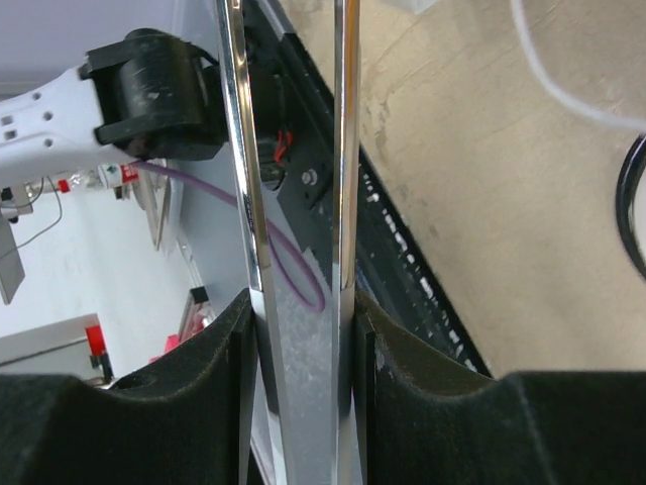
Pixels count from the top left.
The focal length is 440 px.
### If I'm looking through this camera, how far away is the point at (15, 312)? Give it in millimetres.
2269mm

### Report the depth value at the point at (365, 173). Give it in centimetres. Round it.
32cm

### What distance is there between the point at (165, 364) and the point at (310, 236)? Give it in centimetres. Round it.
32cm

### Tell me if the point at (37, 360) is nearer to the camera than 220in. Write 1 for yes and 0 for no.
1

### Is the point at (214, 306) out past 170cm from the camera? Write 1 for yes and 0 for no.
0

